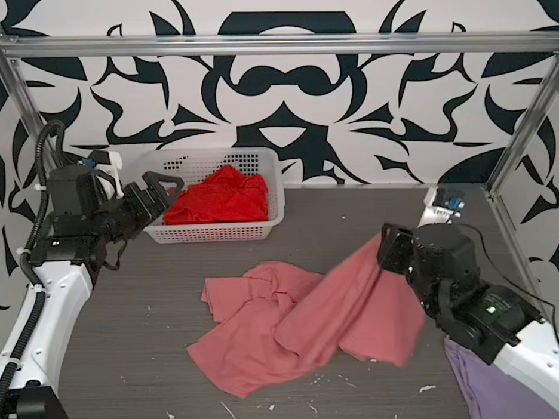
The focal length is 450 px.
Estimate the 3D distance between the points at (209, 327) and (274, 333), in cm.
14.2
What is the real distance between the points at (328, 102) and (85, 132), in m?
0.612
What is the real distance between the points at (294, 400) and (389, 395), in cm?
18.4
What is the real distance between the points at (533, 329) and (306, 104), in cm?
74.8
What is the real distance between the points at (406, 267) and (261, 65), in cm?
60.3
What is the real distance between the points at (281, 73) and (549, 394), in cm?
81.4
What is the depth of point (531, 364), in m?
0.482
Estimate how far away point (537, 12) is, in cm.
92.5
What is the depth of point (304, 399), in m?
0.874
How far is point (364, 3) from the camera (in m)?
0.904
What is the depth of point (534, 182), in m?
1.115
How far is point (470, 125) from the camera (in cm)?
114.1
